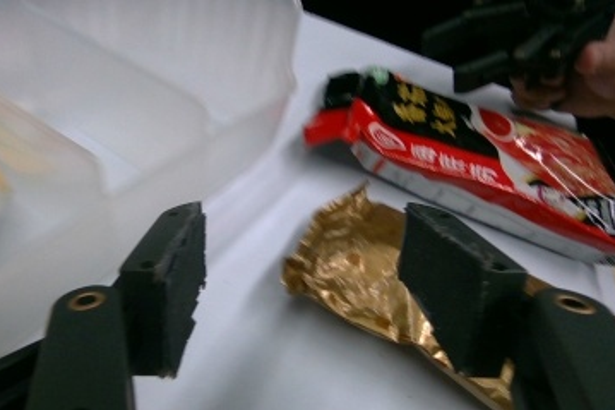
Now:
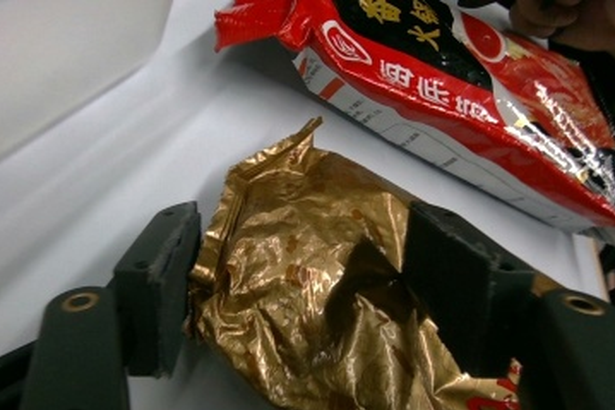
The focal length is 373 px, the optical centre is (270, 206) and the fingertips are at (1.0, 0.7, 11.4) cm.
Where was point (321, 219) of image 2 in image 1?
[370, 233]
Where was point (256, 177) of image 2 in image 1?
[330, 218]
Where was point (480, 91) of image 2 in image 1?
[489, 160]
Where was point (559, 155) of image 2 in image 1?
[557, 200]
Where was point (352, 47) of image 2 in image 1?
[391, 139]
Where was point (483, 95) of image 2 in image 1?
[492, 162]
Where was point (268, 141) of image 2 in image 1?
[336, 195]
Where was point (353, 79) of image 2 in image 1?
[391, 158]
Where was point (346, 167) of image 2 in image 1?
[388, 211]
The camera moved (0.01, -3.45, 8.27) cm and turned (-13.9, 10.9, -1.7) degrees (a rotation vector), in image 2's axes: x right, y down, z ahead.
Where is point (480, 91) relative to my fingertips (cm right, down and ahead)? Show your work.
In image 1: (489, 160)
Lens distortion: small
Without the rotation = (489, 160) rotated by (13.9, -10.9, 1.7) degrees = (414, 77)
Disparity in x = 414 - 480 = -66 px
Pixels from centre = 414 - 270 = 144 px
Depth = (focal length * move right - pixels from centre * move ahead) / disparity = (373 * 0.01 - 144 * 8.27) / (-66) = (3.73 - 1190.88) / (-66) = -1187.15 / (-66) = 18.0 cm
Right of the camera = (x - centre x) * depth / focal length = (480 - 270) * 18.0 / 373 = 10.1 cm
Down from the camera = (y - centre y) * depth / focal length = (91 - 206) * 18.0 / 373 = -5.5 cm
From the fingertips = (right, down, depth) - fingertips = (10.1, -5.5, 18.0) - (1.0, 0.7, 11.4) = (9.1, -6.2, 6.6) cm
Between the fingers? no
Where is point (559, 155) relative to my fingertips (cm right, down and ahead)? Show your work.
In image 1: (557, 200)
Lens distortion: small
Without the rotation = (557, 200) rotated by (13.9, -10.9, 1.7) degrees = (465, 120)
Disparity in x = 465 - 559 = -94 px
Pixels from centre = 465 - 270 = 195 px
Depth = (focal length * move right - pixels from centre * move ahead) / disparity = (373 * 0.01 - 195 * 8.27) / (-94) = (3.73 - 1612.65) / (-94) = -1608.92 / (-94) = 17.1 cm
Right of the camera ~ 13.4 cm
Down from the camera ~ -2.4 cm
From the fingertips = (right, down, depth) - fingertips = (13.4, -2.4, 17.1) - (1.0, 0.7, 11.4) = (12.4, -3.1, 5.7) cm
Between the fingers? no
